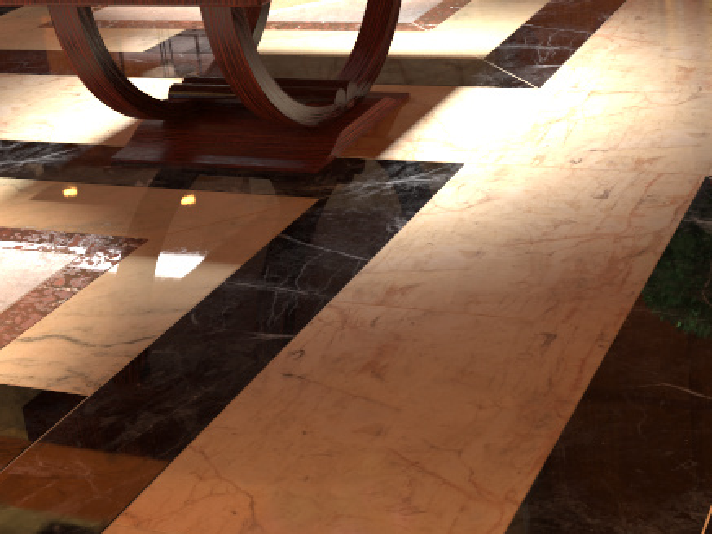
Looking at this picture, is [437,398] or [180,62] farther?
[180,62]

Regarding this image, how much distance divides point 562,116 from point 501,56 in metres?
0.54

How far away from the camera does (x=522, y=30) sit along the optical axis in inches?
153

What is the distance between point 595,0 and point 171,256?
1882 millimetres

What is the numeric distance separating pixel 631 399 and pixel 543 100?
139 cm

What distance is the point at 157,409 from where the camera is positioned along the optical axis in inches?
86.3

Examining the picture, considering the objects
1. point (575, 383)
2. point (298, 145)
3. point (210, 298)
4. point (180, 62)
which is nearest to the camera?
point (575, 383)

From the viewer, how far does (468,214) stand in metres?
2.74

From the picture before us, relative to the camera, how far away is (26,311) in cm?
256

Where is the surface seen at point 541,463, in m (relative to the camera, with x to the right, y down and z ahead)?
(0.24, 0.25, 1.94)

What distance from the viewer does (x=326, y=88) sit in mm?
3204

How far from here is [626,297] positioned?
7.71ft

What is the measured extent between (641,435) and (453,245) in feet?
2.39

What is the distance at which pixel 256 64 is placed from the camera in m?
2.85

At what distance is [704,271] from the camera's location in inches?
94.6

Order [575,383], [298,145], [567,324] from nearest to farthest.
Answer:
[575,383], [567,324], [298,145]

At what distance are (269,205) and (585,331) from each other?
0.86m

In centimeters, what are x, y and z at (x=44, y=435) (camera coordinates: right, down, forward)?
(-45, 24, 216)

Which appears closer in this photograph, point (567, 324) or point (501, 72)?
point (567, 324)

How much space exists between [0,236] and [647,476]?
1524 millimetres

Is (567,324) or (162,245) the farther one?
(162,245)

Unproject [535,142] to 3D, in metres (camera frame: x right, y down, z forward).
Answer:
(0.38, -0.26, 3.06)

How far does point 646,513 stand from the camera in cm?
181
